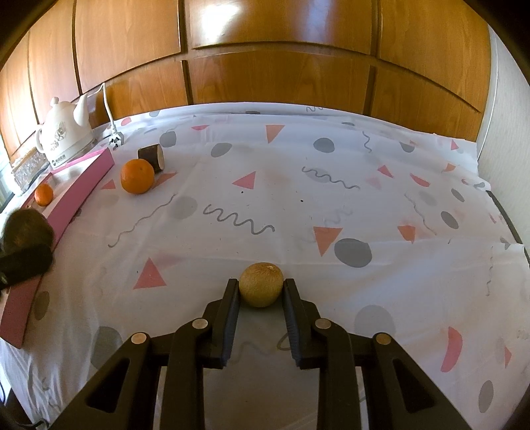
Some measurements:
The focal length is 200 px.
(1) Suppose the small yellow fruit at (x=262, y=279) is moved to where the tangerine at (x=136, y=175) now sits. Which way does it go in the image, right or left?
Solution: left
(2) After exchanging the positions of the tangerine at (x=136, y=175) and the small yellow fruit at (x=262, y=279), would the camera see the small yellow fruit at (x=262, y=279) as the nearer of the two?
Solution: no
(3) If a depth map placed the tangerine at (x=136, y=175) at the distance where the small yellow fruit at (x=262, y=279) really is, would the mapped distance for the tangerine at (x=136, y=175) be too low or too high?
Solution: too low
(4) Listing them right to left as the camera sees them, which should I name first, the tangerine at (x=136, y=175) or the small yellow fruit at (x=262, y=279)?
Solution: the small yellow fruit
